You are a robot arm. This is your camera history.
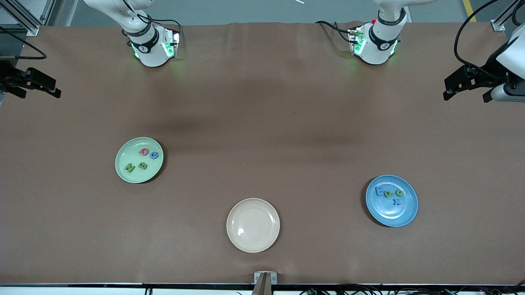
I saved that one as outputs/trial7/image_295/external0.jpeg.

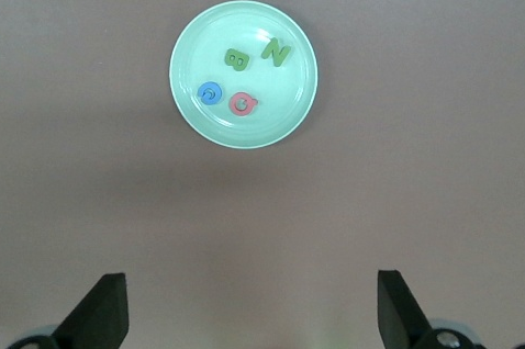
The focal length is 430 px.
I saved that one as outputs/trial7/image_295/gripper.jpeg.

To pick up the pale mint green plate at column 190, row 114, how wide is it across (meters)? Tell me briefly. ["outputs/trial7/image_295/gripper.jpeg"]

Probably around 0.199 m.

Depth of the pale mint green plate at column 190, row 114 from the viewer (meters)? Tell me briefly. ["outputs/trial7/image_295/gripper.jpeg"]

Maybe 0.586 m.

